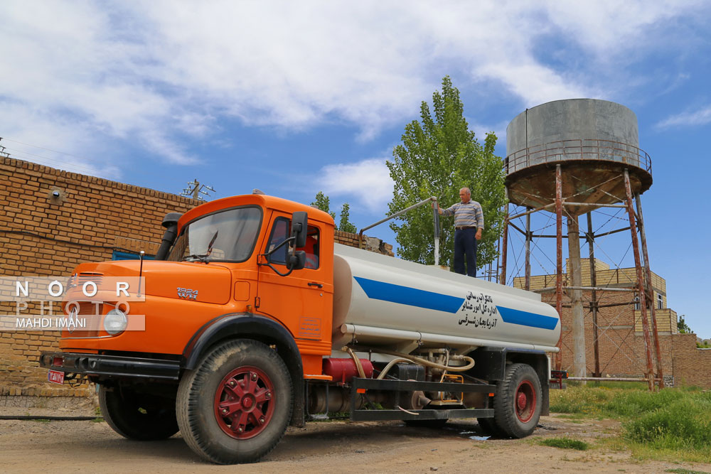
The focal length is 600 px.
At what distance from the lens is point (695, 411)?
10711mm

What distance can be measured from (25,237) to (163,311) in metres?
6.01

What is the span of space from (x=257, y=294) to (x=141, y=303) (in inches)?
50.4

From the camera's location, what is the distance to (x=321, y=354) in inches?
280

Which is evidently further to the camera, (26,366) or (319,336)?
(26,366)

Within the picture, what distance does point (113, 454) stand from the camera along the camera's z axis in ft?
21.1

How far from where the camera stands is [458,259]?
11.8m

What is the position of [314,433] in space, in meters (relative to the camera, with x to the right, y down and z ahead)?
(-0.63, 3.05, 9.25)

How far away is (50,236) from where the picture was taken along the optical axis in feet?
34.7

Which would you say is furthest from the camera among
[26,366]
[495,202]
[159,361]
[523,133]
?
[523,133]

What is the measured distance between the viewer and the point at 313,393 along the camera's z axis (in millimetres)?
7227

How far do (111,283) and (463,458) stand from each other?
453cm

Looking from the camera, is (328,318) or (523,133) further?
(523,133)

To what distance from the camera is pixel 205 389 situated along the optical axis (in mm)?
5863

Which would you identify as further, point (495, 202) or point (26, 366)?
point (495, 202)

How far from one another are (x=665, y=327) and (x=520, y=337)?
1164 inches

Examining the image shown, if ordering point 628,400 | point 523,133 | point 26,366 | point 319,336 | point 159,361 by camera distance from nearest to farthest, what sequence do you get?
1. point 159,361
2. point 319,336
3. point 26,366
4. point 628,400
5. point 523,133

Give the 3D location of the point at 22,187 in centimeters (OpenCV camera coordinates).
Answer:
(-584, -86, 1046)

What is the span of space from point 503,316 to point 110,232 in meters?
7.35

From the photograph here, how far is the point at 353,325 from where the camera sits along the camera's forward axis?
758 centimetres

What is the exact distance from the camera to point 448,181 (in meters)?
19.0

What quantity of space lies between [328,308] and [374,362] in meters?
1.39

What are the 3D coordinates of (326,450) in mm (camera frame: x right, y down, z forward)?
(-366, 2714, 7598)
